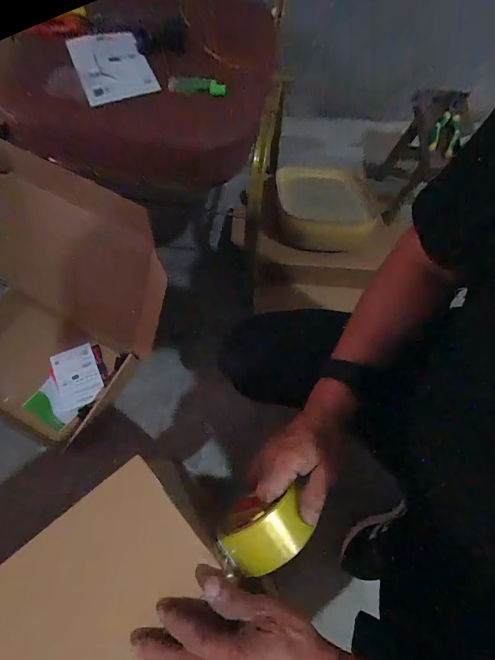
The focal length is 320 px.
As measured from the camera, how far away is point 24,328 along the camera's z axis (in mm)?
740

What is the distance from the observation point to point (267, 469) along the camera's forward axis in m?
0.330

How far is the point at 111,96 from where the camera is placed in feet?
1.545

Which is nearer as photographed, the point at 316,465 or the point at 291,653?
the point at 291,653

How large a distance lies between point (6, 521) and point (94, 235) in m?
0.637

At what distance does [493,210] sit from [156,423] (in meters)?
0.717

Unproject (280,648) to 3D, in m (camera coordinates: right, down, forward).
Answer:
(0.027, 0.258, 0.232)

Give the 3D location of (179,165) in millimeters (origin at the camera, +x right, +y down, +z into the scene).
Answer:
(-115, -270, 559)

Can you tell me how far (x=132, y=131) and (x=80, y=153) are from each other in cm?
10.7

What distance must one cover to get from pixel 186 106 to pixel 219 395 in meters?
0.577

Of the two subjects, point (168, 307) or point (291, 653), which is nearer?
point (291, 653)

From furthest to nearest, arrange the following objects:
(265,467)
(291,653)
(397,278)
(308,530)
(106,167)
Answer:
1. (106,167)
2. (397,278)
3. (265,467)
4. (308,530)
5. (291,653)

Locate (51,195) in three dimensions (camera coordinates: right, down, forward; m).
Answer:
(-0.362, -0.242, 0.596)

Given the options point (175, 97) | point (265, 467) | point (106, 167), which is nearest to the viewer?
point (265, 467)

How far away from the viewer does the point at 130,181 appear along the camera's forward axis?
591mm

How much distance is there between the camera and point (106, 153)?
21.20 inches

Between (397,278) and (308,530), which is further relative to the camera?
(397,278)

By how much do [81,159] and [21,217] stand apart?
197 millimetres

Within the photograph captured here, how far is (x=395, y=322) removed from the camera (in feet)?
1.276

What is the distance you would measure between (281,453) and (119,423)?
524 mm

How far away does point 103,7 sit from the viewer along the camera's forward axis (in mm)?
489

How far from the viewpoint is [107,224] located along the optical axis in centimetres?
63.2

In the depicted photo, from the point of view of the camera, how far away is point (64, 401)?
0.724 metres
